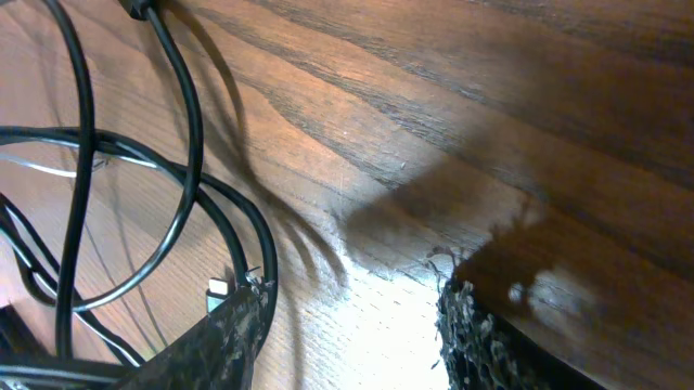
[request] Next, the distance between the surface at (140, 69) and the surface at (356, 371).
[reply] Approximately 6.0 in.
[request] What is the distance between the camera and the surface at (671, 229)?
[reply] Approximately 2.6 in.
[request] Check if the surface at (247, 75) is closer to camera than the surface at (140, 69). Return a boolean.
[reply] True
